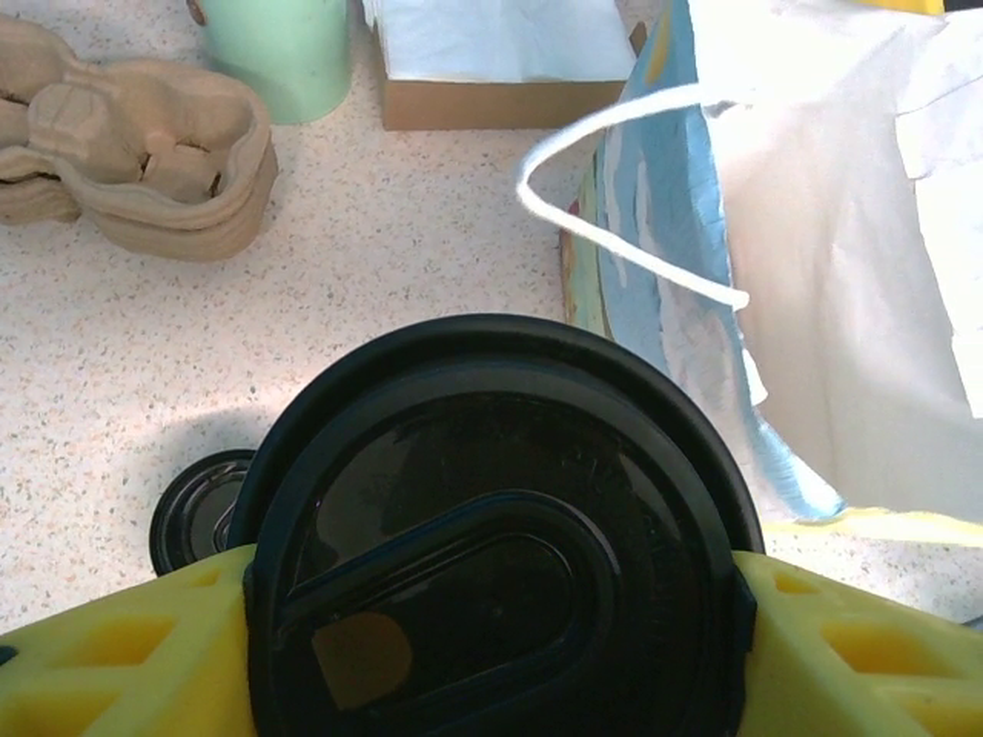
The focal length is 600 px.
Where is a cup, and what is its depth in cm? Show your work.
Pixel: (284, 46)
Edges: (212, 62), (349, 62)
Apparent size = 349 − 212 = 137 px
Actual size ≈ 9.5 cm
Depth = focal length × actual size / apparent size = 600 × 9.5 / 137 = 41.6 cm
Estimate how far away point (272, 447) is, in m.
0.093
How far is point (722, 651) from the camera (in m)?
0.084
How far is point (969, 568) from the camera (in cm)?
45.9
